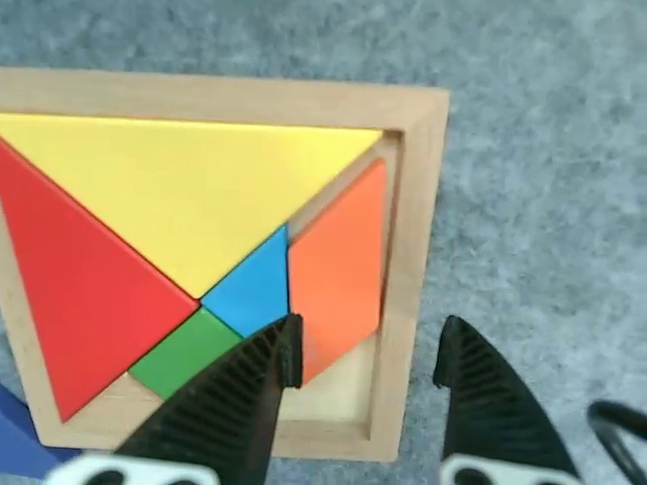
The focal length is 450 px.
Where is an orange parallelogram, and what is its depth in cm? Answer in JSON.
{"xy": [339, 268], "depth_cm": 12.7}
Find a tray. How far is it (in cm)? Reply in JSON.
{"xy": [417, 202], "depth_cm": 11.9}
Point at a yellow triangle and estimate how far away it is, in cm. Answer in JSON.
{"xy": [202, 192], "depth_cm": 11.7}
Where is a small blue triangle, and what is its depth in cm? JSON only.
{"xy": [248, 293], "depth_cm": 12.9}
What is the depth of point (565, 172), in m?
0.122
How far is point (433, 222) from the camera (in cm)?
12.9
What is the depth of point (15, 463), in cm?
16.0
